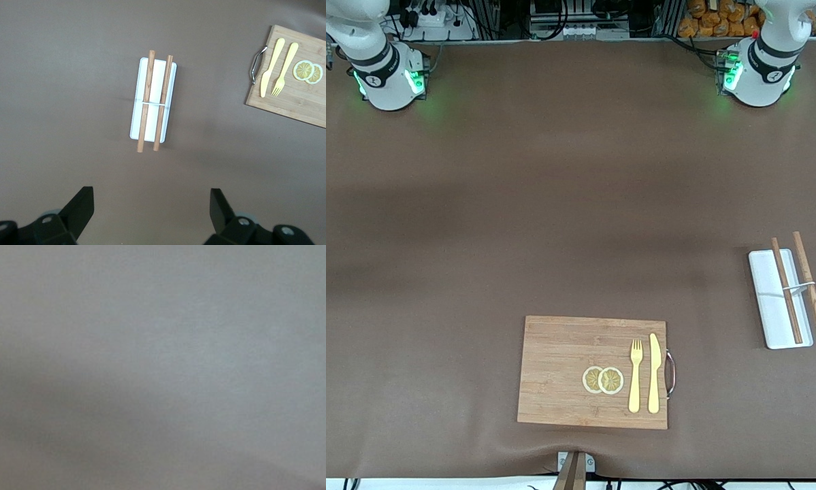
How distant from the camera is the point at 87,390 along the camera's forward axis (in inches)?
20.27

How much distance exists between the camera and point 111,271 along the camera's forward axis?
1.688 feet

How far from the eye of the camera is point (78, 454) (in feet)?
1.69

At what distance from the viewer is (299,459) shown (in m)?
0.53

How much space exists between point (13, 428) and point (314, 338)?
33.5 cm

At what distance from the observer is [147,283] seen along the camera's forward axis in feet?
1.70

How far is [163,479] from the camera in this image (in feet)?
1.71

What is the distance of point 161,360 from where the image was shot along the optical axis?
1.704 feet

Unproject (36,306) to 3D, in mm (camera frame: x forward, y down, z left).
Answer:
(510, -66, 138)

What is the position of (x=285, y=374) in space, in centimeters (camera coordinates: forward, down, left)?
(52.7, 0.9, -12.6)

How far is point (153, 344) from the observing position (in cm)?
51.8

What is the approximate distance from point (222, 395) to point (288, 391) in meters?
0.07

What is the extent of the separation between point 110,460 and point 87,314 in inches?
6.33

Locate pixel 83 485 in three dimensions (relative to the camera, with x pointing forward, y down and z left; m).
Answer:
(0.516, 0.132, 0.089)

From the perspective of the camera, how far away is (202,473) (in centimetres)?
52.4

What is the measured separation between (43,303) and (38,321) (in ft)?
0.07

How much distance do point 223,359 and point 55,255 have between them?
0.689 ft

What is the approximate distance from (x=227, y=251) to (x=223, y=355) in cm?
10.5
